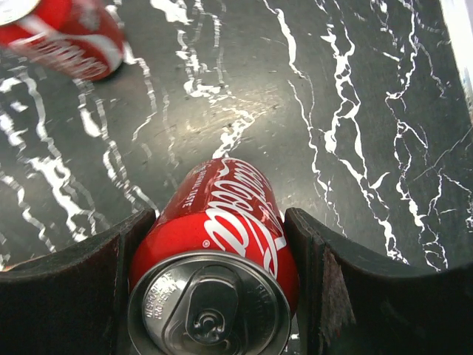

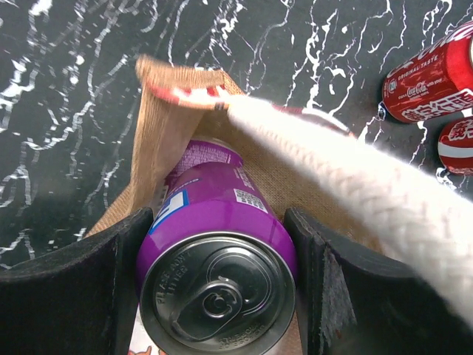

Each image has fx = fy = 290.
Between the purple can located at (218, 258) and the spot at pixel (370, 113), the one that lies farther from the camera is the spot at pixel (370, 113).
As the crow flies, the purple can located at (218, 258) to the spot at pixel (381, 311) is 5.1 centimeters.
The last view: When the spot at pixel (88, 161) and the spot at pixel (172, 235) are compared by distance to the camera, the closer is the spot at pixel (172, 235).
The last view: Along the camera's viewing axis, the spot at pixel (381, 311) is 6.1 centimeters out.
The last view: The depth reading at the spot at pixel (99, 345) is 8.9 centimeters.
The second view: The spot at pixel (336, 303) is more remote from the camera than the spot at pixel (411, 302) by 3.4 centimeters.
